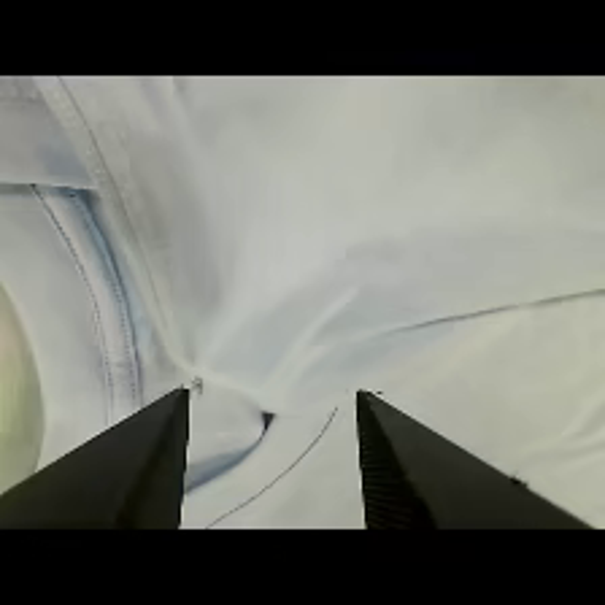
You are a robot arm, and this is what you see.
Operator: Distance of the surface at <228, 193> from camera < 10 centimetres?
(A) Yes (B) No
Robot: (B) No
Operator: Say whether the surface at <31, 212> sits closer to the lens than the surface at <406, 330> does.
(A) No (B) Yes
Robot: (B) Yes
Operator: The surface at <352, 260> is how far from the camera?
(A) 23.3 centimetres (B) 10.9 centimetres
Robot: (A) 23.3 centimetres
